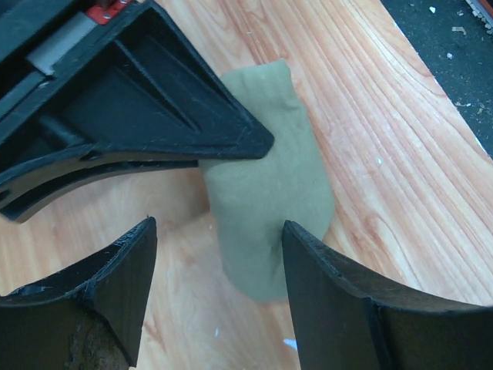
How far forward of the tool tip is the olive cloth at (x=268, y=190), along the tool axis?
Roughly 2.0 centimetres ahead of the tips.
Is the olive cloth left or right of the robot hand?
From what I can see, right.
